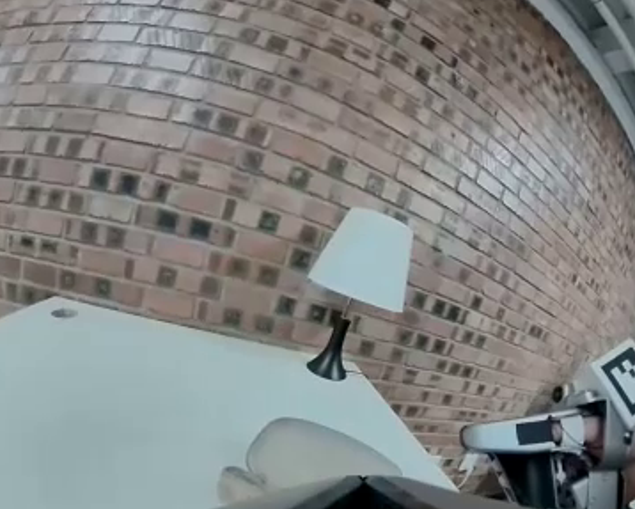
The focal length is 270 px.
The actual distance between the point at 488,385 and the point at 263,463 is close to 96.4 cm.
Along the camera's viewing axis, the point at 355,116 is 66.9 cm out.
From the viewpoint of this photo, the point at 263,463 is 21.4 cm away.
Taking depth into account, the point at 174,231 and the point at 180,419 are 42.7 cm apart.
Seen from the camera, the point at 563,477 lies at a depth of 11.6 cm.
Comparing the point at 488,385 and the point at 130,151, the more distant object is the point at 488,385.
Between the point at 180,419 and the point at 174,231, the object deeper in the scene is the point at 174,231.
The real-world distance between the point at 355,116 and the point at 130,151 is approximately 52.2 cm.
